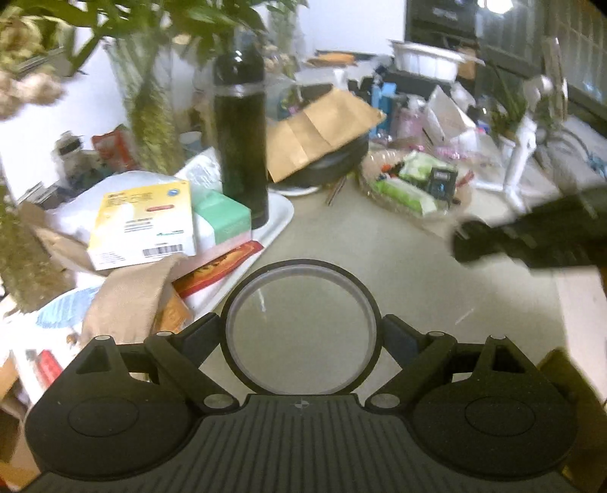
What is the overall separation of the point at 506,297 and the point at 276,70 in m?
0.465

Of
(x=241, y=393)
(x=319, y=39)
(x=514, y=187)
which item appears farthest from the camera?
(x=319, y=39)

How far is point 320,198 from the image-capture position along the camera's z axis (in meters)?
0.466

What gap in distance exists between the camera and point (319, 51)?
1.162 m

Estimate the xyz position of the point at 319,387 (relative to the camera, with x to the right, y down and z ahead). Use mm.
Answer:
(9, 66, 127)

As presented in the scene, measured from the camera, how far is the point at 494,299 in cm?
30.0

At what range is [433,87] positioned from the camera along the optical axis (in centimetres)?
62.4

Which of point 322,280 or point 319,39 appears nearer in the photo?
point 322,280

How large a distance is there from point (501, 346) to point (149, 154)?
42.8cm

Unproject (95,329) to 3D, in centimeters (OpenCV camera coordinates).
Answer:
(-17.3, 6.5, 18.5)

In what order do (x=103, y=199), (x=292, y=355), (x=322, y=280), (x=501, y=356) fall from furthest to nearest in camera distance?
(x=103, y=199) > (x=322, y=280) > (x=292, y=355) > (x=501, y=356)

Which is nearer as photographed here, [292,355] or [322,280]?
[292,355]

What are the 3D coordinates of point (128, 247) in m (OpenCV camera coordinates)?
(-0.160, -0.005, 0.228)

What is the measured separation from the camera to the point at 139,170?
35.2cm

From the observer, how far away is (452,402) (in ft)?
0.177

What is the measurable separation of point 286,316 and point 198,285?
0.187m

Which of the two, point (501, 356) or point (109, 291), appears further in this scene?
point (109, 291)

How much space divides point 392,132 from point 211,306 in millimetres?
621

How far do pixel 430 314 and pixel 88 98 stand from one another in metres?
0.926

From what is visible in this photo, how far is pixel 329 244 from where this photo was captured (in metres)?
0.378

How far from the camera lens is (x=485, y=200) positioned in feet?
1.580

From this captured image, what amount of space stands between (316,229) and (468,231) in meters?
0.255

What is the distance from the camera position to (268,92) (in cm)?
58.3
